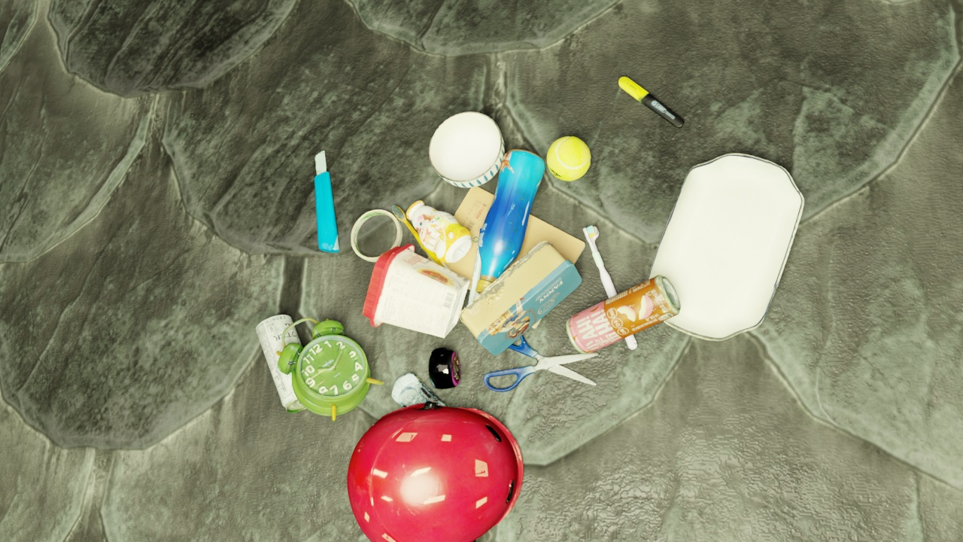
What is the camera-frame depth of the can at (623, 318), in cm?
92.9
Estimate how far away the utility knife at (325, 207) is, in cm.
115.3
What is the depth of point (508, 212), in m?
0.984
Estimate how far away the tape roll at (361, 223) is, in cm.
111.2
